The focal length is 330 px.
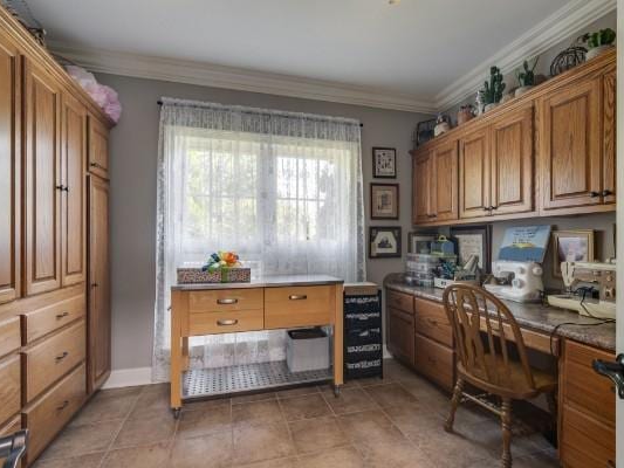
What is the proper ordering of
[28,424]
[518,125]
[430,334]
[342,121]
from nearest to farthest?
1. [28,424]
2. [518,125]
3. [430,334]
4. [342,121]

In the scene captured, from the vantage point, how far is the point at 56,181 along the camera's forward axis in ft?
6.21

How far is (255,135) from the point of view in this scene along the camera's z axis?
2887mm

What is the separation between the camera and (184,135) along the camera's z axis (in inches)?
108

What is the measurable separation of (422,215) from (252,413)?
221 centimetres

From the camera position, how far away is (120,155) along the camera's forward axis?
2.71 m

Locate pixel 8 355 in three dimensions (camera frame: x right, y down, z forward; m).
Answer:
(-1.36, 0.54, 1.53)

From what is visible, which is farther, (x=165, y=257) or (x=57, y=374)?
(x=165, y=257)

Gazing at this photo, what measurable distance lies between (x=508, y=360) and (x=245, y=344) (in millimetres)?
1972

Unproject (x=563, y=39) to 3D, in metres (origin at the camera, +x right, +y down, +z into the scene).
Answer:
(1.64, -1.27, 2.13)

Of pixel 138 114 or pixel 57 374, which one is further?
pixel 138 114

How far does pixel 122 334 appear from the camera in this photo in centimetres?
271

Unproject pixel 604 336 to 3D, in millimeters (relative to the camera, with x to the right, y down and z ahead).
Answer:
(1251, 438, 1386)

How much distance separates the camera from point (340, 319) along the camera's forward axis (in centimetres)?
257

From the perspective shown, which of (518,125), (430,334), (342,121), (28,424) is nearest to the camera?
(28,424)

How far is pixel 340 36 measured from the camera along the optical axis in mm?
2338

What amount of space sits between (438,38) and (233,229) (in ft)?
6.99

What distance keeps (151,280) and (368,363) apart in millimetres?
1914

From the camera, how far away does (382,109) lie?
329 centimetres

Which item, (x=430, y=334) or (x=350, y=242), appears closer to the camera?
(x=430, y=334)

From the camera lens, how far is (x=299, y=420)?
2.19 meters

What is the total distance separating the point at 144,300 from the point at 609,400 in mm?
2951

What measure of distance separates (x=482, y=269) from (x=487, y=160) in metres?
0.91
